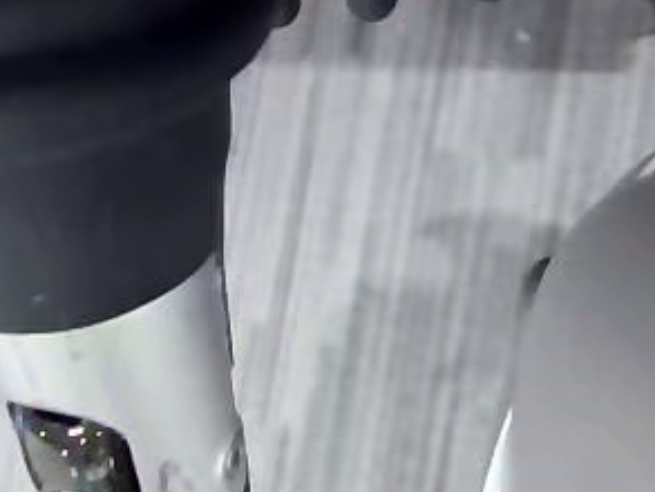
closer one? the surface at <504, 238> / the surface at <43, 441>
The surface at <43, 441>.

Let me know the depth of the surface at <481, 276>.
61.8 centimeters.

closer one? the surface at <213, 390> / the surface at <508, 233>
The surface at <213, 390> sits closer.

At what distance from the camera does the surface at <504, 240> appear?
About 60.9 centimeters.

